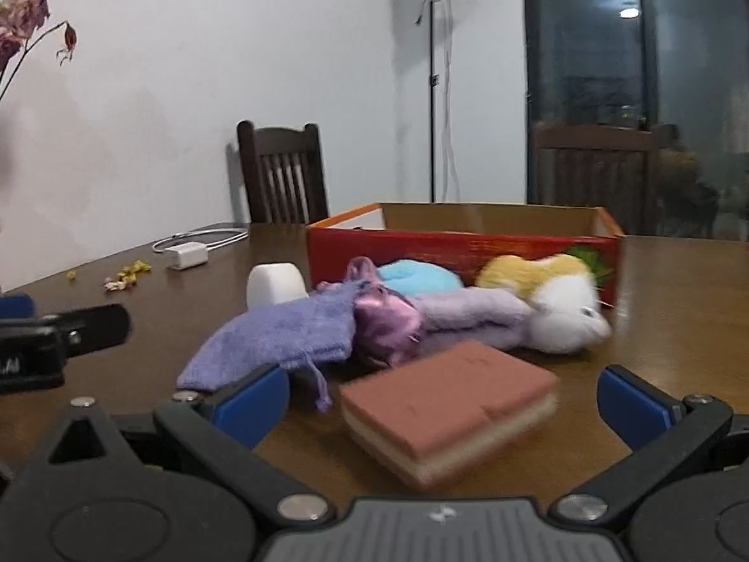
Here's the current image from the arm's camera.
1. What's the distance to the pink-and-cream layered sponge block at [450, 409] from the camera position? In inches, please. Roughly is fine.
9 inches
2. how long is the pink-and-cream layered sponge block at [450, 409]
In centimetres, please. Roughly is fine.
11 centimetres
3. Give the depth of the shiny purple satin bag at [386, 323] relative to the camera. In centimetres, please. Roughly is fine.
32 centimetres
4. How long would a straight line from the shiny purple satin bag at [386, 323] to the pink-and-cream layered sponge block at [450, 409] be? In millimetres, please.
107 millimetres
